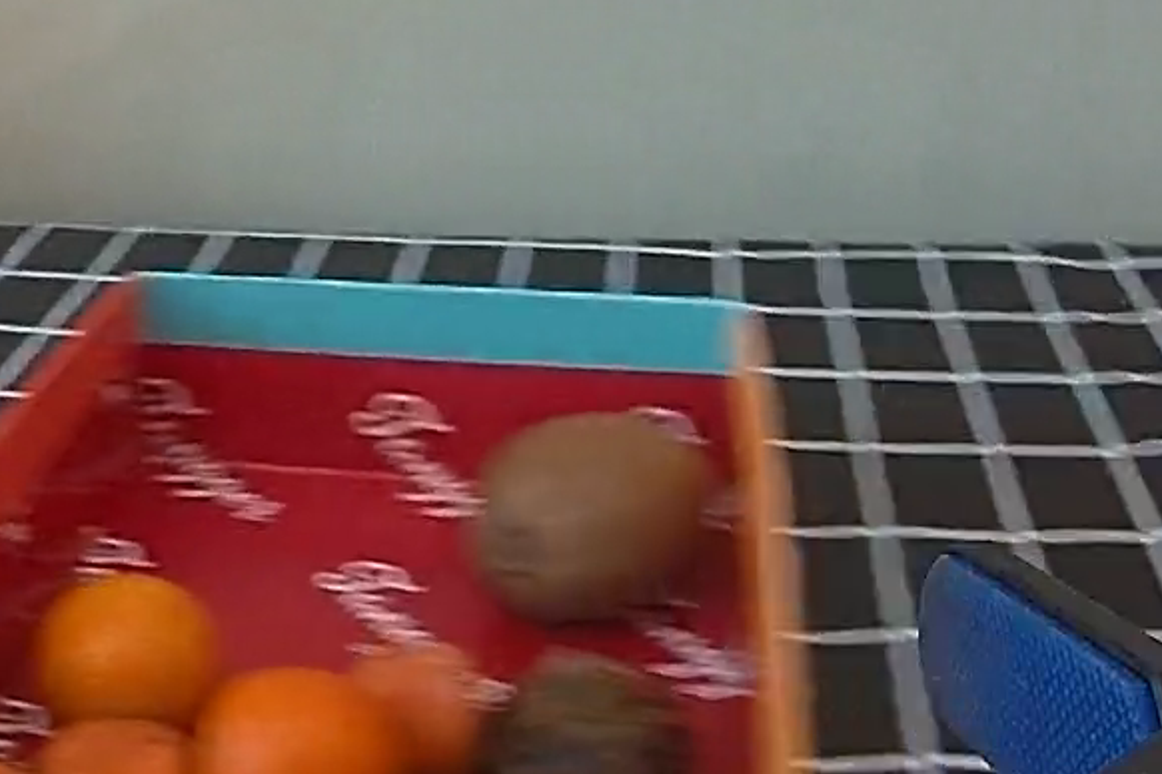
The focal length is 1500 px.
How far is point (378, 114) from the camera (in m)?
0.606
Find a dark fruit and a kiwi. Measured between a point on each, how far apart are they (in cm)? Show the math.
Dark fruit: pixel (597, 729), depth ≈ 26.8 cm
Kiwi: pixel (587, 521), depth ≈ 32.0 cm
Offset across the image ≈ 2.9 cm
Depth offset = 32.0 − 26.8 = 5.2 cm
Distance = √(offset across the image² + depth offset²) = √(2.9² + 5.2²) = 6.0 cm
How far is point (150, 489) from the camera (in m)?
0.394
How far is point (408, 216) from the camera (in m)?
0.617
